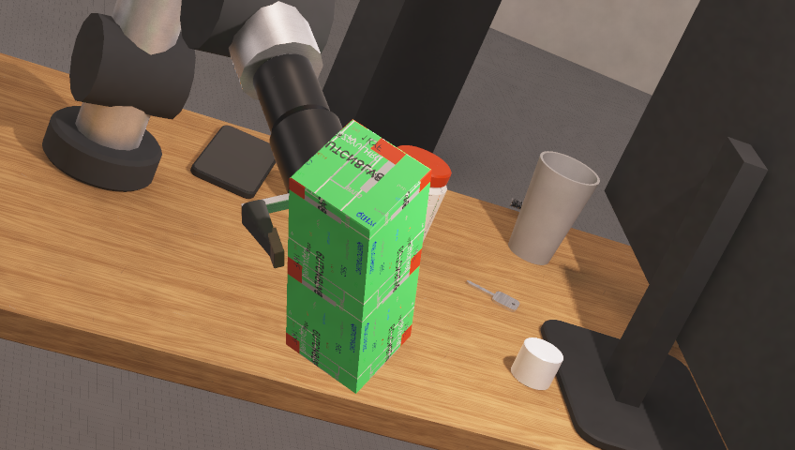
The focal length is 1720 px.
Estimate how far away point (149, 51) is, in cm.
160.4
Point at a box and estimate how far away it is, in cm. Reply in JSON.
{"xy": [354, 253], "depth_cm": 113.2}
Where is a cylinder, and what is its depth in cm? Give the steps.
Location: (536, 364)
Edge pixels: (526, 385), (547, 343)
Size in the image = √((547 − 526)² + (385 − 343)²) = 47 px
True size ≈ 4.7 cm
Depth = focal length × true size ÷ size in the image = 1720 × 4.7 ÷ 47 = 172.0 cm
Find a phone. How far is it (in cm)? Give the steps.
Location: (234, 162)
Edge pixels: (206, 148), (266, 175)
Size in the image = √((266 − 206)² + (175 − 148)²) = 66 px
True size ≈ 6.9 cm
Depth = focal length × true size ÷ size in the image = 1720 × 6.9 ÷ 66 = 179.8 cm
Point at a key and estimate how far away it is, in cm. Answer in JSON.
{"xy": [499, 298], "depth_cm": 177.0}
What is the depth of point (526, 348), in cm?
162.4
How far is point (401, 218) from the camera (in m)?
1.138
